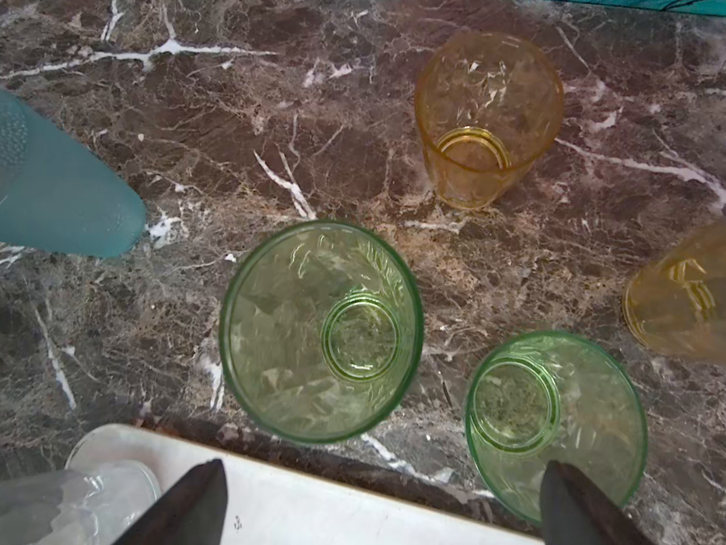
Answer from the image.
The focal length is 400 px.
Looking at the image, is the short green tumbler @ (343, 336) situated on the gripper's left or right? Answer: left
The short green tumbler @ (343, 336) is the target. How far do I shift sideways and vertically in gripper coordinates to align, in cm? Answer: left: 2.8 centimetres, down: 9.3 centimetres
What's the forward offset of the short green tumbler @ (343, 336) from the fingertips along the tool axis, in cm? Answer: 17.7 centimetres
